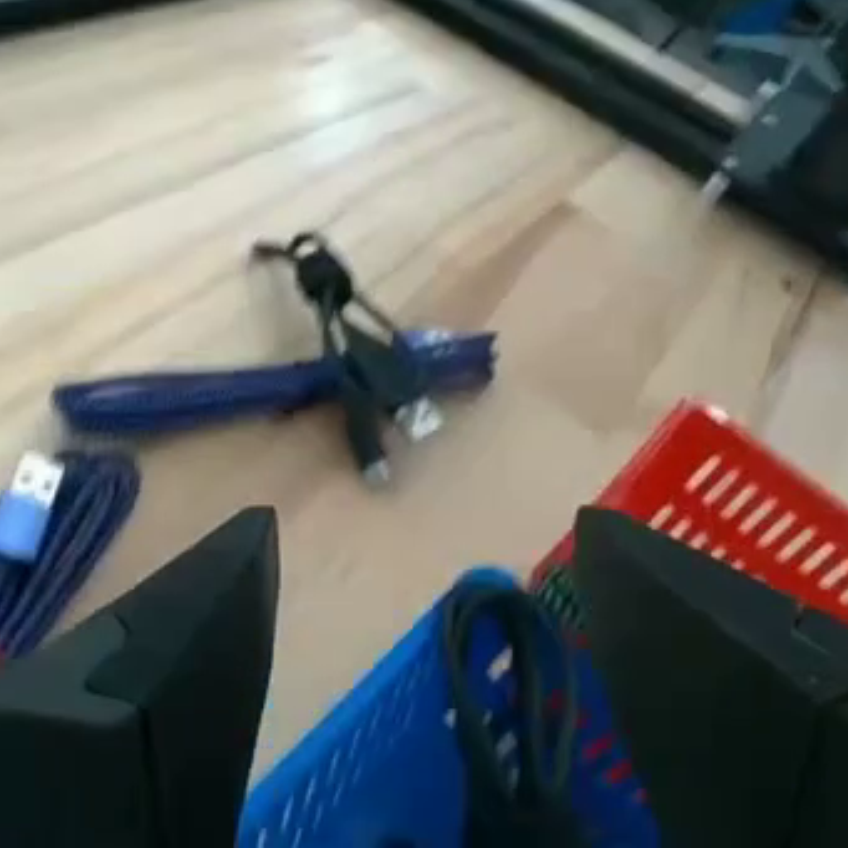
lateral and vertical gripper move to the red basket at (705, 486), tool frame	10 centimetres to the right, 6 centimetres down
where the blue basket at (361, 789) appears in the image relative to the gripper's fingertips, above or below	below
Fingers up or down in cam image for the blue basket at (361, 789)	down
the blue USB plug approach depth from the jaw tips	9 centimetres
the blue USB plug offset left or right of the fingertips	10 centimetres to the left
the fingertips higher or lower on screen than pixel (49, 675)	higher
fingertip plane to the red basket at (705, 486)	14 centimetres
